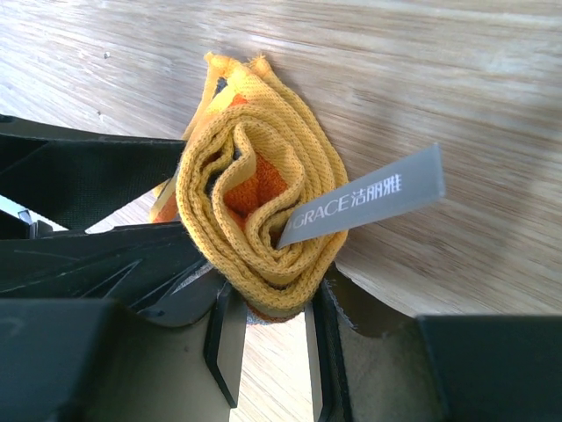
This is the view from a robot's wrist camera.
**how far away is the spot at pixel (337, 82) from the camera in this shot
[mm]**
115 mm

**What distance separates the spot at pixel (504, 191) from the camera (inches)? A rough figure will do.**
4 in

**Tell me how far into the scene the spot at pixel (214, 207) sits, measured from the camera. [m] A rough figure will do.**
0.10 m

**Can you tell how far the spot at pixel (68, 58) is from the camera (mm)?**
246 mm

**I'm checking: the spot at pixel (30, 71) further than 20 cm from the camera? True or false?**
true

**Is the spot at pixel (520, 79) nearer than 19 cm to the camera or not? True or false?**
true

